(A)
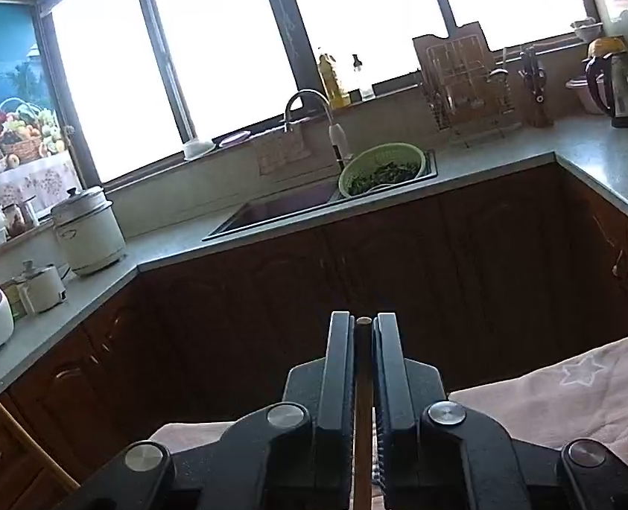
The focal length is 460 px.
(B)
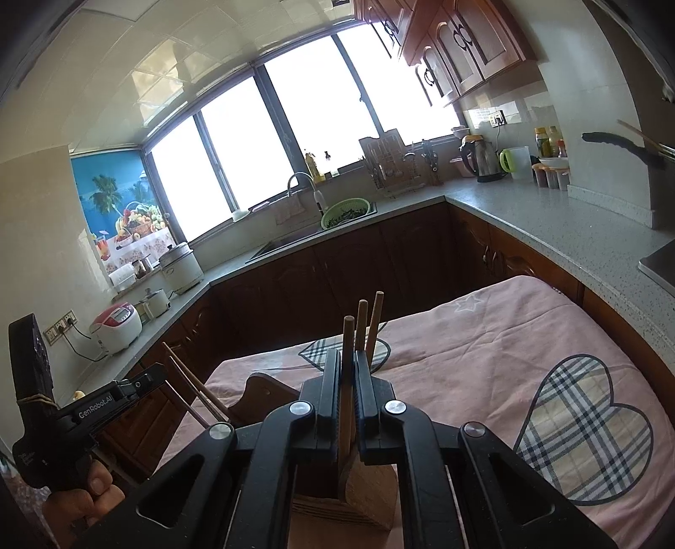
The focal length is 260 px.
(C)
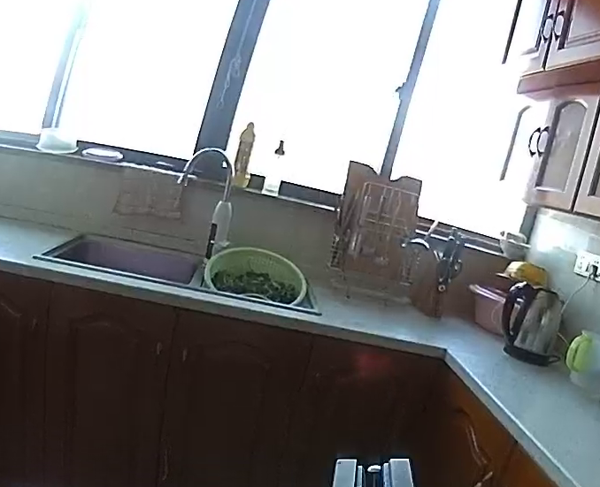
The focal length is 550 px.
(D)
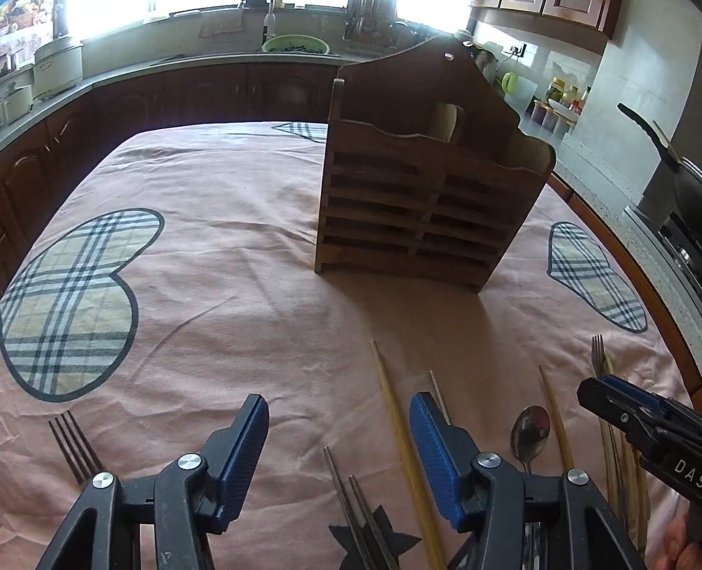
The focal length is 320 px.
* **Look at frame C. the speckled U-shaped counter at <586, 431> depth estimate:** 3.3 feet.
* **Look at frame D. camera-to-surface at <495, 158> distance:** 0.7 feet.
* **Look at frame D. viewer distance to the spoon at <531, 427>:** 0.5 feet.
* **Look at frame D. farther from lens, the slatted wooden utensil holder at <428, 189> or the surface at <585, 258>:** The surface at <585, 258>.
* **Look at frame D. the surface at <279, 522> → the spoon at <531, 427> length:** 0.5 feet.
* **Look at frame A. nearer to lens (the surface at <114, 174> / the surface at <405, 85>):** The surface at <405, 85>.
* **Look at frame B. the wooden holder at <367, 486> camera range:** 0.5 feet.
